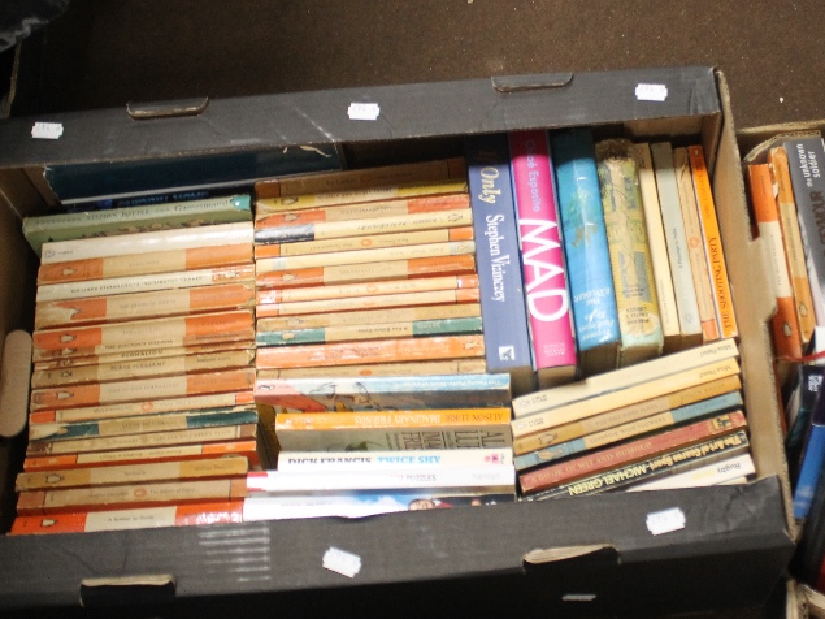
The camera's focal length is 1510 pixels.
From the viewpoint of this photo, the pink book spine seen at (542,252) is 117 cm away.
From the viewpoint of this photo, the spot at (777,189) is 122 cm away.
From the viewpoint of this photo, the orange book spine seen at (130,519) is 114 cm away.
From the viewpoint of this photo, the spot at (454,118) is 115 cm away.
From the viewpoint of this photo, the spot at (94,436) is 116 cm away.
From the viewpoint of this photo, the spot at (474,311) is 116 cm away.
